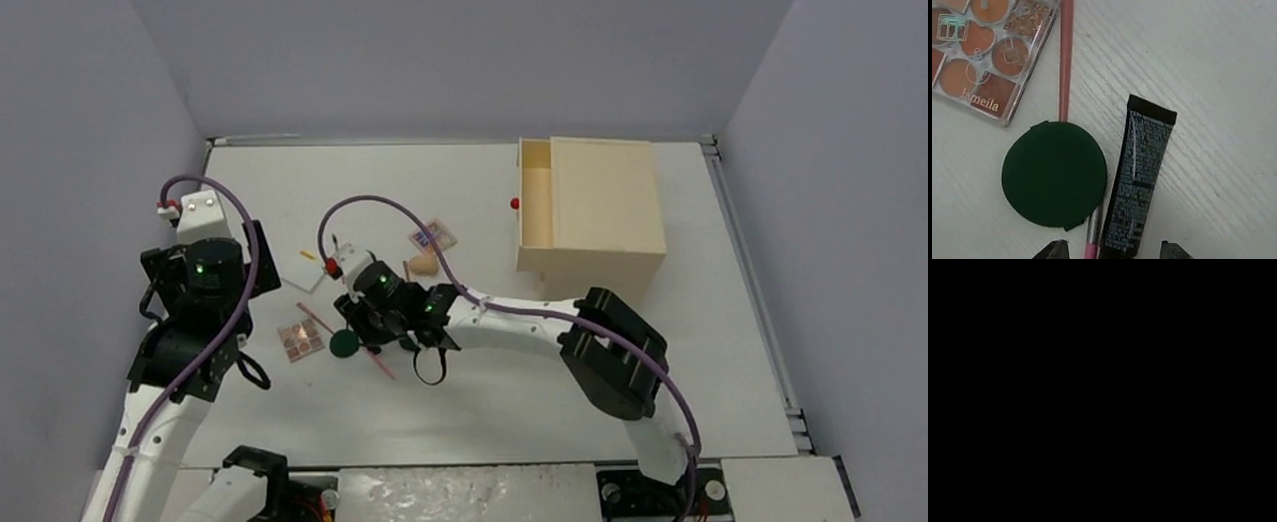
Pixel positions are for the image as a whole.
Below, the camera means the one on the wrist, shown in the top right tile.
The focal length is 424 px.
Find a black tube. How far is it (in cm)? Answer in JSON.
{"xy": [1132, 183], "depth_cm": 19.6}
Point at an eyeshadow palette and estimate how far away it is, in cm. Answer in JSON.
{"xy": [974, 35], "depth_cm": 21.1}
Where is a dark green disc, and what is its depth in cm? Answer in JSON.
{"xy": [1054, 174], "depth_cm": 20.7}
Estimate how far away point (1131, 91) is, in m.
0.210
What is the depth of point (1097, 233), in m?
0.211
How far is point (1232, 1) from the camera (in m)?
0.206
